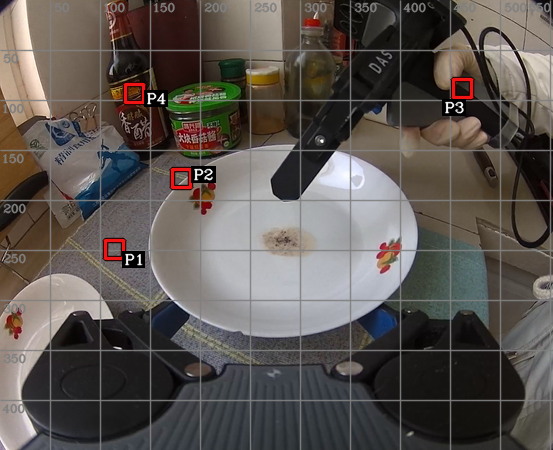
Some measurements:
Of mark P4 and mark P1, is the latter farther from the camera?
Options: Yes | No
No
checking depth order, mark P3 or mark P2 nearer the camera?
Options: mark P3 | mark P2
mark P3
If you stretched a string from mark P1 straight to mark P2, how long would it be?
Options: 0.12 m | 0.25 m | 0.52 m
0.12 m
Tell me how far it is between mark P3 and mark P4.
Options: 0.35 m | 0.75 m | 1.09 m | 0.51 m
0.35 m
